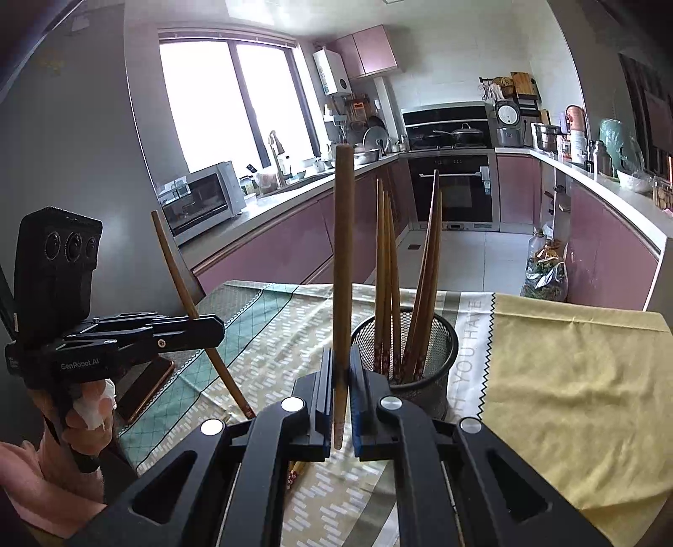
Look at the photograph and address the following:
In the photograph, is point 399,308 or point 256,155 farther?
point 256,155

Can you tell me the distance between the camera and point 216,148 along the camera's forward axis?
1.361 m

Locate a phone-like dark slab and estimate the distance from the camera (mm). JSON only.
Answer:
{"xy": [147, 389], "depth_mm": 339}

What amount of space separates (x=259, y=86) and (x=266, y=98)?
0.414 ft

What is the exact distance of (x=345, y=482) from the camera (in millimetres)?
187

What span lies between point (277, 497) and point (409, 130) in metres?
2.945

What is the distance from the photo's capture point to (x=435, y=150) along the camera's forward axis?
6.361 ft

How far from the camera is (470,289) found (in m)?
1.512

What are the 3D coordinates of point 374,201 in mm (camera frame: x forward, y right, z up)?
(1808, 267, 660)

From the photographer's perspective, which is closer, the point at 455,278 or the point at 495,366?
the point at 495,366

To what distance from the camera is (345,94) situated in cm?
211.5

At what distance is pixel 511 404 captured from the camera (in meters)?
0.198

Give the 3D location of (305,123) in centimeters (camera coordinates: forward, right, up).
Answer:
(209.6, -31.4, 161.9)

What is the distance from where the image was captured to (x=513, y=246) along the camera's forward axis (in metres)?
1.788

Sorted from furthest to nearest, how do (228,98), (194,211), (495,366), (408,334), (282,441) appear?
(228,98) → (194,211) → (495,366) → (408,334) → (282,441)

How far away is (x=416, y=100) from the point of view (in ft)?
6.953

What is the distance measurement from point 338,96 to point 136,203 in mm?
2478

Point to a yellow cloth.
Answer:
(568, 379)

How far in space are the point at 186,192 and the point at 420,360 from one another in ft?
3.262
